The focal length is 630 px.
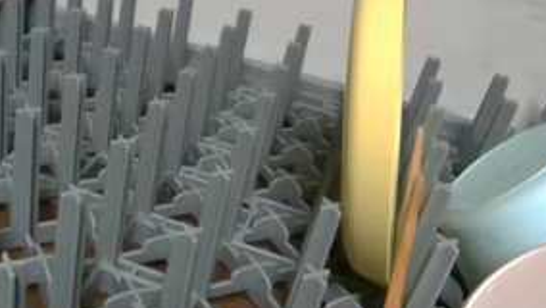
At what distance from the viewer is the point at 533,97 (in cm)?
59.0

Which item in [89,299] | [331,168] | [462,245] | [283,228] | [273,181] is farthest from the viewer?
[331,168]

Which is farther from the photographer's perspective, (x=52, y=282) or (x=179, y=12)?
(x=179, y=12)

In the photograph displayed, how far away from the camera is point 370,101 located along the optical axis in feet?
0.874

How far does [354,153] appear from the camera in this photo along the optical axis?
0.898ft

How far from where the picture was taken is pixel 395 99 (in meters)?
0.263

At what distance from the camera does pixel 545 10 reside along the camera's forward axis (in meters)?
0.558

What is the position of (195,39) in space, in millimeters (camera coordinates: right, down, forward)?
(-79, -113, 615)

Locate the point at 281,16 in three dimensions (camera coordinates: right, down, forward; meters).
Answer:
(0.005, -0.128, 0.593)

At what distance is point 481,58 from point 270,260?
0.315 m

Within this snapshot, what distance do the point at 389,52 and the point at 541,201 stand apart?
0.393ft

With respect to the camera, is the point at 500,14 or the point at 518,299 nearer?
the point at 518,299

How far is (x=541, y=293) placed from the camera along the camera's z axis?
0.911ft

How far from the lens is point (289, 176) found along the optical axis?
0.448 meters

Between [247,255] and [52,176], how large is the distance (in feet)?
0.466

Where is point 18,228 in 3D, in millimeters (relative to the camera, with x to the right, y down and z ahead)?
(-142, 41, 331)

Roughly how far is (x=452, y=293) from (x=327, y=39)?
0.940 feet

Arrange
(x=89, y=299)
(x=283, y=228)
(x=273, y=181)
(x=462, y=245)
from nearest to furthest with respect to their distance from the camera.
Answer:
(x=89, y=299), (x=462, y=245), (x=283, y=228), (x=273, y=181)

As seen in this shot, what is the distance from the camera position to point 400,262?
309 mm

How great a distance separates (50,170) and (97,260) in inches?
4.08

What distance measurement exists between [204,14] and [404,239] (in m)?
0.361

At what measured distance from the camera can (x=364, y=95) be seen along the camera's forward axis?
267 mm

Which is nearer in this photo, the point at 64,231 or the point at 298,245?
the point at 64,231
